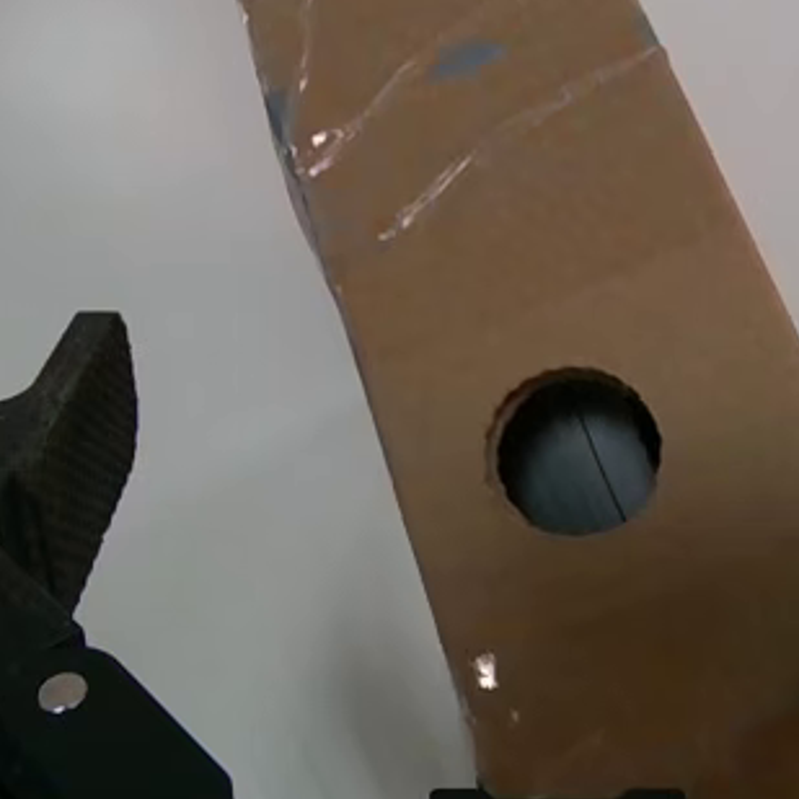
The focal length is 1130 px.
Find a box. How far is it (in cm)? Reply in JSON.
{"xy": [689, 637], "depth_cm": 12.8}
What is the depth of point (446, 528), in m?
0.134
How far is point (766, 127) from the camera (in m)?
0.418
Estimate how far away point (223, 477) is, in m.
0.387
